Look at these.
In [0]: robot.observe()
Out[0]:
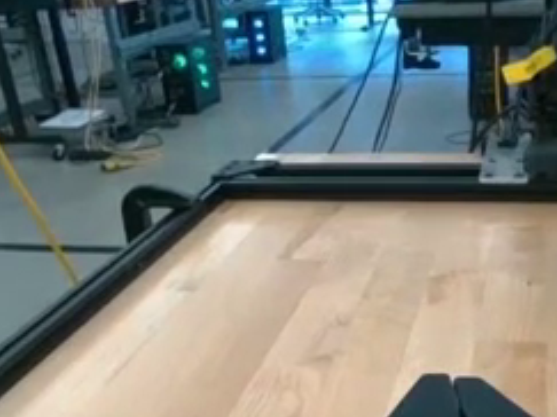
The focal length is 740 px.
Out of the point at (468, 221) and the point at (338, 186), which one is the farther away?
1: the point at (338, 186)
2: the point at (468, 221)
1
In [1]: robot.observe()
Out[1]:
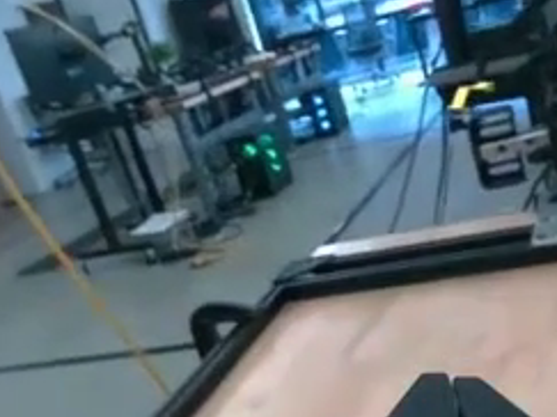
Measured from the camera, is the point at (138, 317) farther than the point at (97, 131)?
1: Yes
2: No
2
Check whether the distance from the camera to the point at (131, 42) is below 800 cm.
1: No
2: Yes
2
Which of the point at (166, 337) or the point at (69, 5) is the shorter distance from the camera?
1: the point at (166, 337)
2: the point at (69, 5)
1
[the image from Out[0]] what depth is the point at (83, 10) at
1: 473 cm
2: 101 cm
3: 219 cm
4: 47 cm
1
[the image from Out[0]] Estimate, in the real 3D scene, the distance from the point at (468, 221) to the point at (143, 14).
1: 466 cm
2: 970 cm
1
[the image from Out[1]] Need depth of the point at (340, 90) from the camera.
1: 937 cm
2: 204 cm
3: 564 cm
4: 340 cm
3
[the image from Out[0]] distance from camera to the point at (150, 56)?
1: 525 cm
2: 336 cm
1
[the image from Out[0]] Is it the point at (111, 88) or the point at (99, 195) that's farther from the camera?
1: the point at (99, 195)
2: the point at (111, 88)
2
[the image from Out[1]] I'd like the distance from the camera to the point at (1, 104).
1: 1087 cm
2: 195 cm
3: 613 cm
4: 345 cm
3
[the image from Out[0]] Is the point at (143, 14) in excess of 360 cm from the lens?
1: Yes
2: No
1
